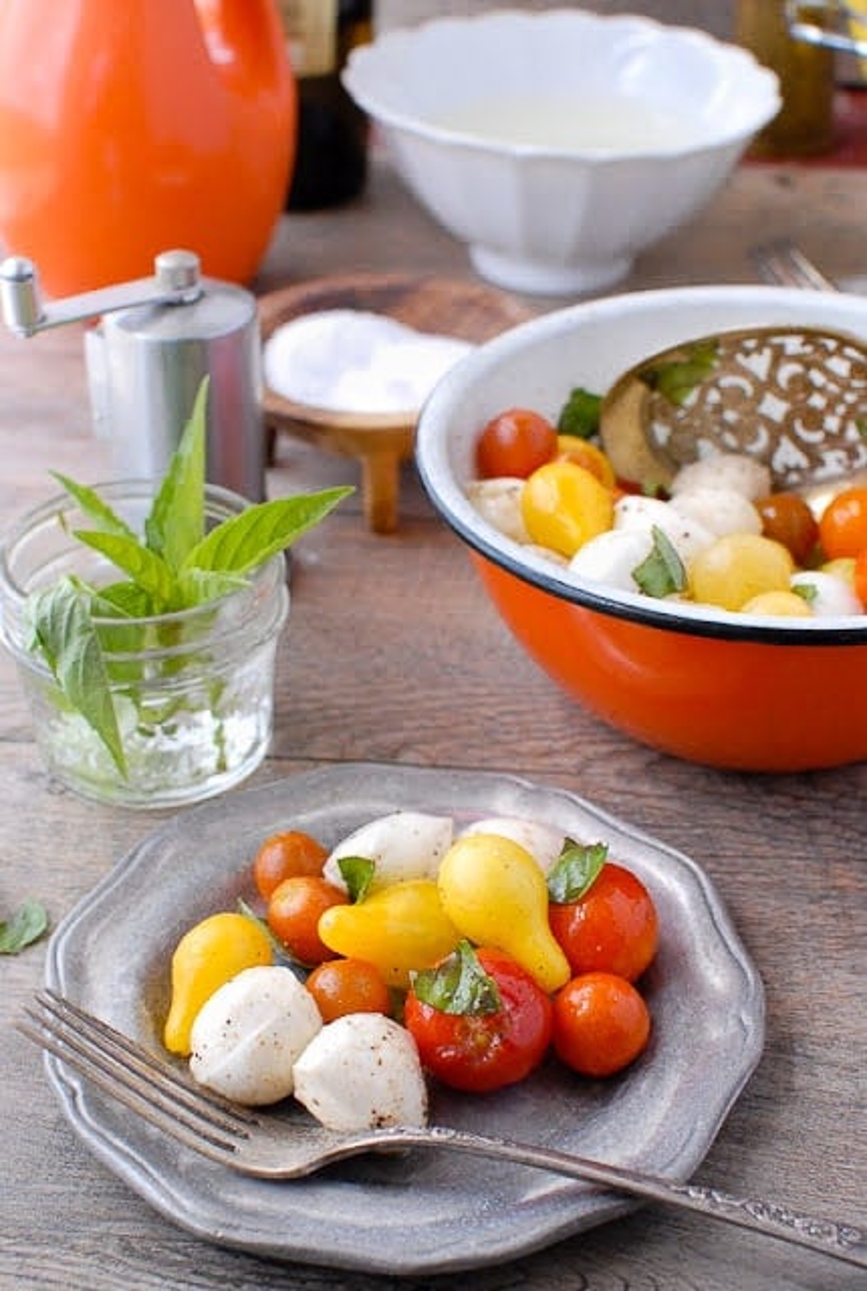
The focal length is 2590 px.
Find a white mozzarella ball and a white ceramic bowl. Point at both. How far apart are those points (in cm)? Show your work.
White mozzarella ball: pixel (253, 1035), depth ≈ 55.7 cm
White ceramic bowl: pixel (561, 134), depth ≈ 97.4 cm
Gap in the image plane ≈ 29.0 cm
Depth gap = 97.4 - 55.7 = 41.7 cm
Distance = sqrt(gap in the image plane^2 + depth gap^2) = sqrt(29.0^2 + 41.7^2) = 50.8 cm
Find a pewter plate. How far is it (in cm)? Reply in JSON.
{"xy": [531, 1110], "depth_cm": 56.8}
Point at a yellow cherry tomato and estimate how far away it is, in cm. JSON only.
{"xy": [503, 904], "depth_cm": 57.5}
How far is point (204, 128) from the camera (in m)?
0.862
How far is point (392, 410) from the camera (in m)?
0.792
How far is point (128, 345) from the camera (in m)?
0.715
